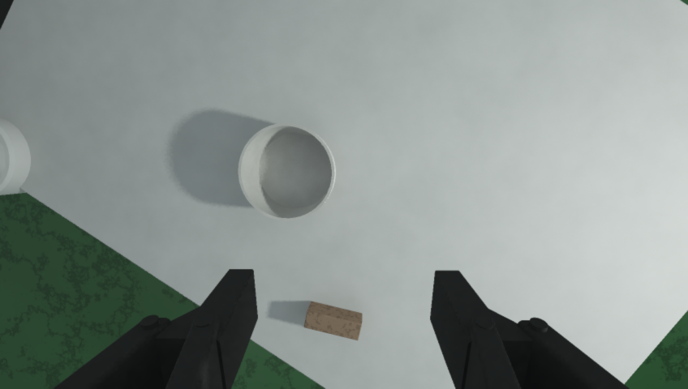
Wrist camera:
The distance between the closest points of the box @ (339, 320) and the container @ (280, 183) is 100 mm.
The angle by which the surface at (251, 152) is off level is 86 deg.
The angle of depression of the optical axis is 83 deg.
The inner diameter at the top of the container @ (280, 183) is 86 mm.
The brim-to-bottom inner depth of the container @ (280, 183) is 41 mm.
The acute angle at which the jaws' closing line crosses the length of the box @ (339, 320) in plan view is 12 deg.
